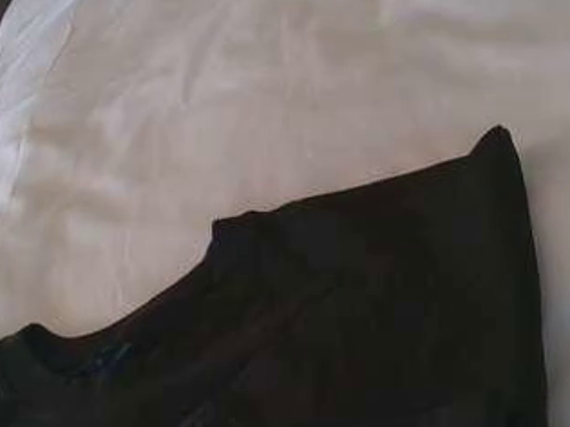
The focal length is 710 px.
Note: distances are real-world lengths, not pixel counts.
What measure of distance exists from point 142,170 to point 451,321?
0.332 meters

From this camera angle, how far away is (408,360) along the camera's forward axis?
281 mm

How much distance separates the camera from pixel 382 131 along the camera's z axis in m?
0.415

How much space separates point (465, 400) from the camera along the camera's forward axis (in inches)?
9.71

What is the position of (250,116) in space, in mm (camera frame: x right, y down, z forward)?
(-24, -66, 508)

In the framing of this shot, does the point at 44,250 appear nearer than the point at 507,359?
No

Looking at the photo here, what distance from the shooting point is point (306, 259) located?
367 mm

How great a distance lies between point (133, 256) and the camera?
0.476 m

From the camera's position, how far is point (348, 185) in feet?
1.314

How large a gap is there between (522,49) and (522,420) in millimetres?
232

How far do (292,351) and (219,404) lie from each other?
0.041 metres

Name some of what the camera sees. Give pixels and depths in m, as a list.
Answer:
- shirt (326,359): 0.307 m

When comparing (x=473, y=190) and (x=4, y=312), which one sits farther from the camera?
(x=4, y=312)

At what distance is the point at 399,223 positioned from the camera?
0.343 metres

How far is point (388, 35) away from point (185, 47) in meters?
0.256

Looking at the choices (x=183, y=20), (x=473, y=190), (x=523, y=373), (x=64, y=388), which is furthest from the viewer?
(x=183, y=20)

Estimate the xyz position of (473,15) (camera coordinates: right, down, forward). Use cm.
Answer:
(11.3, -11.7, 43.9)

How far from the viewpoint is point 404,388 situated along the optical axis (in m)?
0.273
